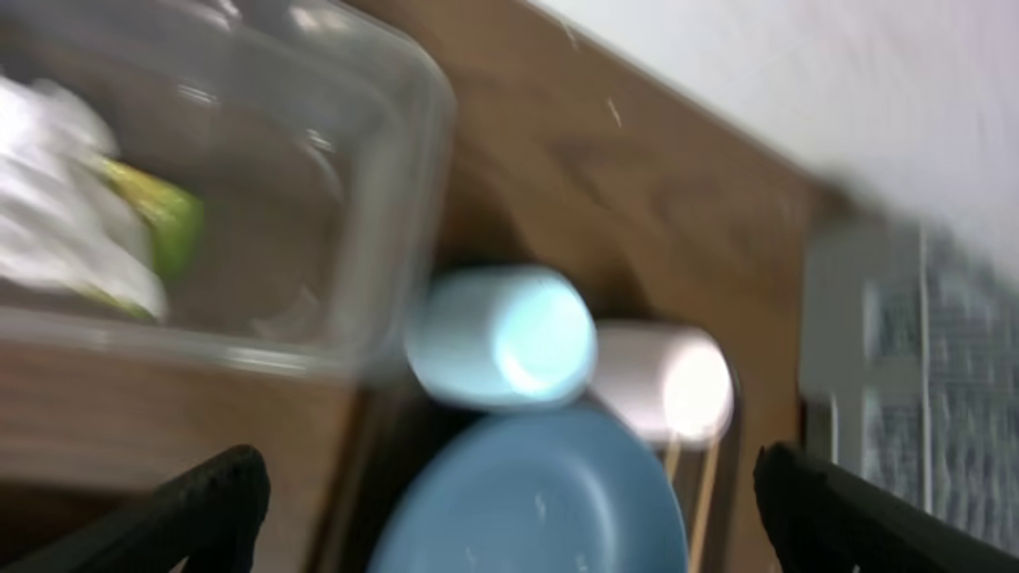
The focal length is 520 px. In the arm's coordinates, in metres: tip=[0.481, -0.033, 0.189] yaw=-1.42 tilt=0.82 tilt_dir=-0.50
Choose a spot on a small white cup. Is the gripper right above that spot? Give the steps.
Small white cup: at (500, 335)
Where the gripper would land: (296, 406)
Error right in the picture ≈ 0.065 m
Error up in the picture ≈ 0.035 m
Picture right, in the arm's axes = (cos(yaw), sin(yaw)) = (cos(-1.42), sin(-1.42)) = (0.150, -0.989)
Picture up, in the arm's axes = (-sin(yaw), cos(yaw)) = (0.989, 0.150)
Move = error right * picture right + error up * picture up = 0.065 * (0.150, -0.989) + 0.035 * (0.989, 0.150) = (0.044, -0.059) m
Goal = tip + move = (0.481, -0.033) + (0.044, -0.059) = (0.525, -0.092) m
Distance to move = sqrt(0.044^2 + (-0.059)^2) = 0.074 m
Lined up (within 0.02 m)? 0.074 >= 0.02, so no
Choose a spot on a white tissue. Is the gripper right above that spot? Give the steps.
White tissue: at (75, 247)
Where the gripper would land: (296, 406)
Error right in the picture ≈ -0.089 m
Error up in the picture ≈ 0.061 m
Picture right, in the arm's axes = (cos(yaw), sin(yaw)) = (cos(-1.42), sin(-1.42)) = (0.150, -0.989)
Picture up, in the arm's axes = (-sin(yaw), cos(yaw)) = (0.989, 0.150)
Move = error right * picture right + error up * picture up = -0.089 * (0.150, -0.989) + 0.061 * (0.989, 0.150) = (0.047, 0.097) m
Goal = tip + move = (0.481, -0.033) + (0.047, 0.097) = (0.528, 0.064) m
Distance to move = sqrt(0.047^2 + 0.097^2) = 0.108 m
Lined up (within 0.02 m)? 0.108 >= 0.02, so no
